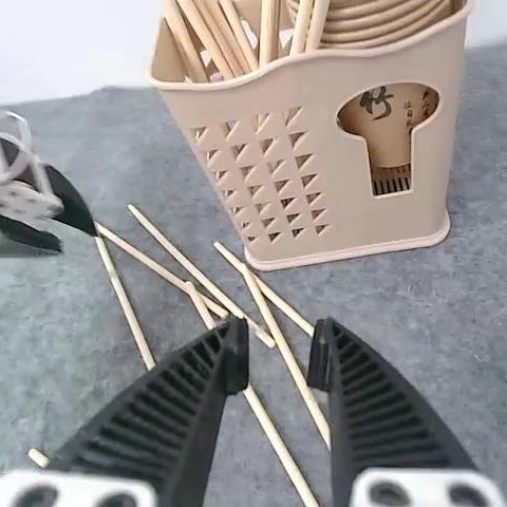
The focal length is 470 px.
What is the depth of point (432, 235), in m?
0.31
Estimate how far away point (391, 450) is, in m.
0.09
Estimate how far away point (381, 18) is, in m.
0.19
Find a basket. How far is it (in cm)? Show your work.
Location: (287, 179)
Edges: (192, 148), (454, 128)
Apparent size = √((454 - 192)² + (148 - 128)²) = 263 px
Actual size ≈ 13.4 cm
Depth = focal length × actual size / apparent size = 470 × 13.4 / 263 = 23.9 cm
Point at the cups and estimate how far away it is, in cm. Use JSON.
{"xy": [394, 18], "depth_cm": 19.3}
